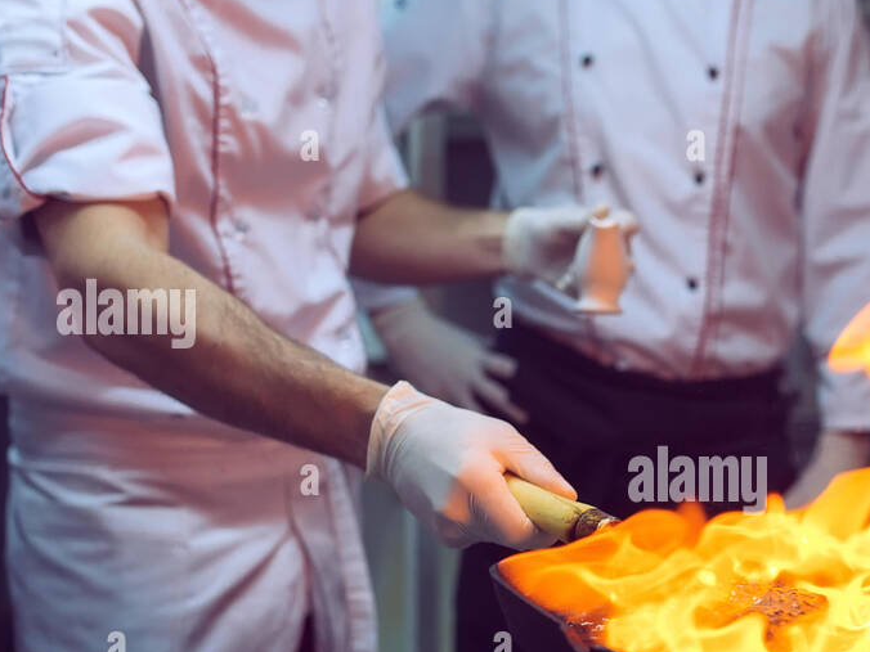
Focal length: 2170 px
* **the white latex glove located at 457,470 z-depth:** 1.3 m.
